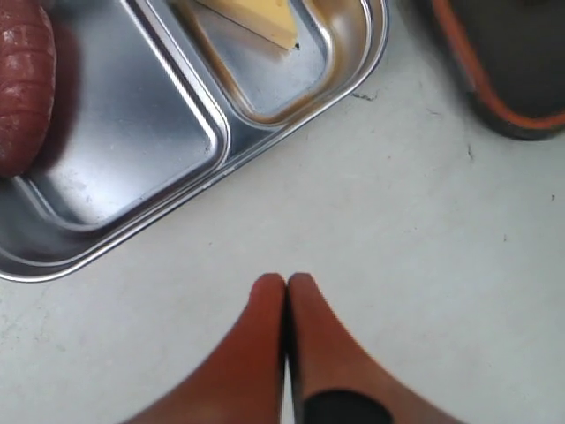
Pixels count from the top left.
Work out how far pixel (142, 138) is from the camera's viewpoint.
25.2 centimetres
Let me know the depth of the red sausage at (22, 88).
22.0 centimetres
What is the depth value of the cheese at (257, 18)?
23.4 centimetres
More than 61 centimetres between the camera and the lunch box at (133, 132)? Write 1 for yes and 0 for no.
0
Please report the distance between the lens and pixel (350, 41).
23.6 centimetres
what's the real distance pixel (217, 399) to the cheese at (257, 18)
21.1 centimetres
